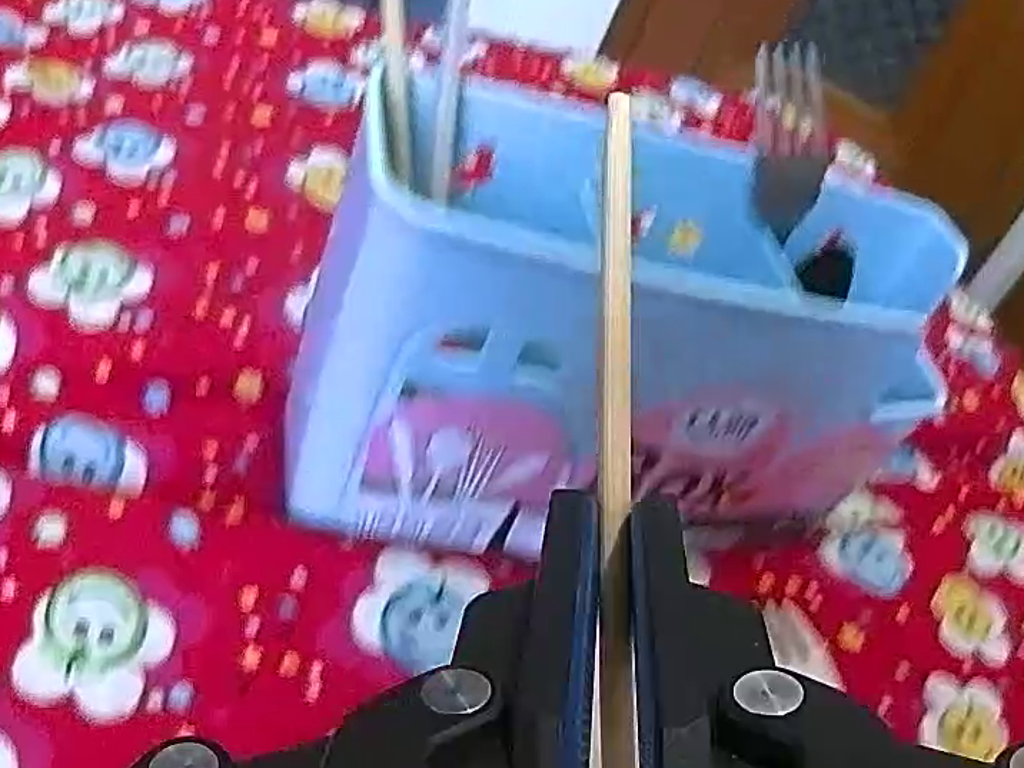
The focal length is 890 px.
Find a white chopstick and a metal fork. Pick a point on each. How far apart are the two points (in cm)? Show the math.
White chopstick: pixel (454, 60), depth ~ 20.2 cm
Metal fork: pixel (787, 73), depth ~ 24.9 cm
Gap across the image ~ 8.8 cm
Depth gap = 24.9 - 20.2 = 4.7 cm
Straight-line distance = sqrt(gap across the image**2 + depth gap**2) = sqrt(8.8**2 + 4.7**2) = 10.0 cm
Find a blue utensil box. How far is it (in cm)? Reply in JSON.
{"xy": [445, 378], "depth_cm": 19.4}
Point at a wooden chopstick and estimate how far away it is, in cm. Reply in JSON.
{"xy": [612, 378], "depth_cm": 13.3}
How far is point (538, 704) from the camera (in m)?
0.08
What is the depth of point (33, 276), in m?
0.24
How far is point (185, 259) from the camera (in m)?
0.27
